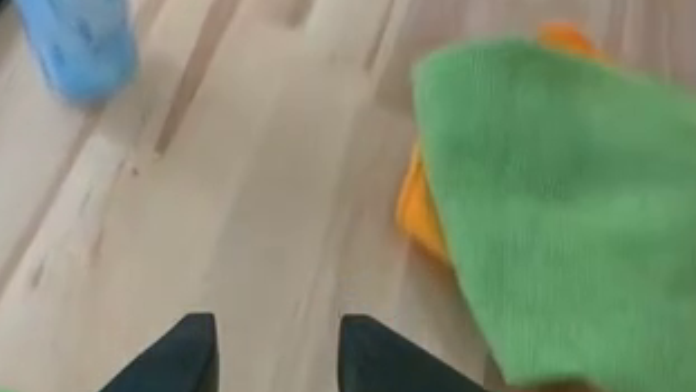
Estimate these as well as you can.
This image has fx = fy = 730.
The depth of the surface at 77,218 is 35 centimetres.
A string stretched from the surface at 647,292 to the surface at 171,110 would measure 25 centimetres.
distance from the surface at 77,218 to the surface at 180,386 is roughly 30 centimetres
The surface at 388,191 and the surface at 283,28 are 13 centimetres apart.
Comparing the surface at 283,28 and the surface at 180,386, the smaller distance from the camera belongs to the surface at 180,386.
